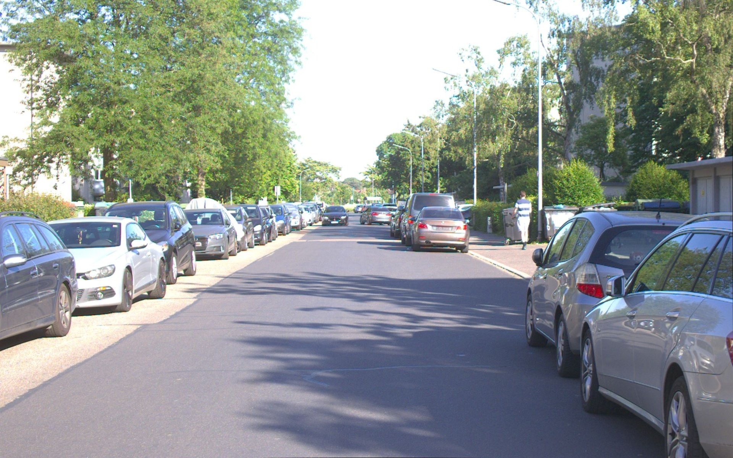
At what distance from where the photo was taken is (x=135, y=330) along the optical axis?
53.0 feet

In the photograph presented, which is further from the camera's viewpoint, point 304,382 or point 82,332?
point 82,332

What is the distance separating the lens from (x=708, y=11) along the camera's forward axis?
5076 centimetres

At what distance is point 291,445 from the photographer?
8.34m

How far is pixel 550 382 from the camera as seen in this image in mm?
11494

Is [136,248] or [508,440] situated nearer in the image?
[508,440]

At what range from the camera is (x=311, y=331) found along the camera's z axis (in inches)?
617

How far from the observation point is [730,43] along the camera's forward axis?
45.2 metres

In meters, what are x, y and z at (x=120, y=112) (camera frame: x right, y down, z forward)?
(-11.27, -5.17, 60.57)

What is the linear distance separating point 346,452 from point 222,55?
56.2 meters

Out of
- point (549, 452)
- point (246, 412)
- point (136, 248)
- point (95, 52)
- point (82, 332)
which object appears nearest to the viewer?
point (549, 452)

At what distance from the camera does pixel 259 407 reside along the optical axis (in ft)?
32.5

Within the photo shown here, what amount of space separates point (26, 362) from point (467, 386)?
4.57m

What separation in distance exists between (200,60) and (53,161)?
29.1 ft

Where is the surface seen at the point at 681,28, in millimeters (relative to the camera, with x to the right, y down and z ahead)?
(11522, -7069, 47483)

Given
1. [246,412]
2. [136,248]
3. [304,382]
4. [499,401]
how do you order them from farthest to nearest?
[136,248] → [304,382] → [499,401] → [246,412]

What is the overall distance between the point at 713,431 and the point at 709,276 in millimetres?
1010

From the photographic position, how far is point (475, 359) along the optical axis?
43.3ft

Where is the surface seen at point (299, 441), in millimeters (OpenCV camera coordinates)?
(-414, 1393, 8464)

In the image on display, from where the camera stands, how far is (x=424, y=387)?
11061mm

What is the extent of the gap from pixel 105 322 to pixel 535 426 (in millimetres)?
9451

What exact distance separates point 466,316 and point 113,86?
1687 inches

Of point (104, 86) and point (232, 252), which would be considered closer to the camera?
point (232, 252)
